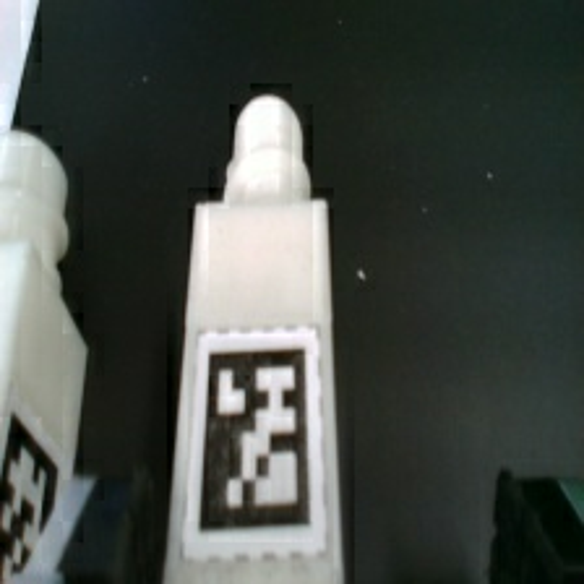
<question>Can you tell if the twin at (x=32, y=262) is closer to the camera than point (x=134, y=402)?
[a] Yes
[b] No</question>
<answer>[a] Yes</answer>
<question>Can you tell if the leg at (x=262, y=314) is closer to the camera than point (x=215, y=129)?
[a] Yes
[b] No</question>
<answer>[a] Yes</answer>
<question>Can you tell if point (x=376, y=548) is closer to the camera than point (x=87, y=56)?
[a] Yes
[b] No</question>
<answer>[a] Yes</answer>
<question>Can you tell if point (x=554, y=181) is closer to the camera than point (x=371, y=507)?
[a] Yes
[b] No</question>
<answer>[b] No</answer>
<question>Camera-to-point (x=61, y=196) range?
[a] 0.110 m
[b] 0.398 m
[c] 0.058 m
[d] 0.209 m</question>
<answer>[a] 0.110 m</answer>
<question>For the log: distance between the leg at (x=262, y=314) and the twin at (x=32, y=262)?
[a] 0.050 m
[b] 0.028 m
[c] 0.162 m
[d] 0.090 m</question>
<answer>[a] 0.050 m</answer>
